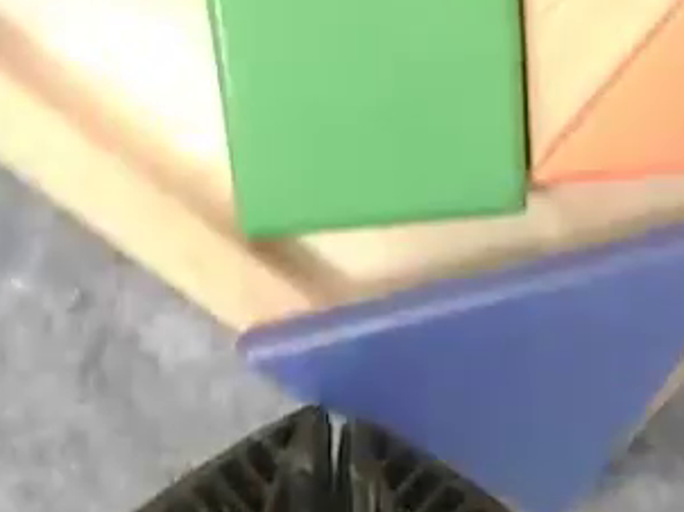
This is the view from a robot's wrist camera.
From where this photo was taken, how far away is the purple triangle located at (x=528, y=359) in centimetres?
12 cm
Along the viewing direction, how far away is pixel (x=494, y=62) in centimetres?
12 cm
How far away from the viewer does pixel (x=168, y=390) sit in centimetres?
14 cm
For the log: distance between pixel (x=635, y=200) and the purple triangle located at (x=528, y=359) in centimetres?
3 cm
